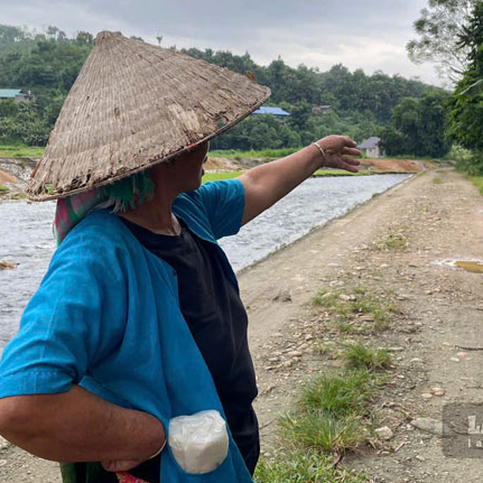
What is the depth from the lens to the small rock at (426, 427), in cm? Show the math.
Edge pixels: (410, 421), (442, 429)
Physical size parallel to the image plane ≈ 19.2 cm
Size in pixels = √((442 - 410)² + (429 - 421)²) = 33 px
Focal length ≈ 590 px
Distance = focal length · physical size / size in pixels = 590 · 19.2 / 33 = 343.3 cm
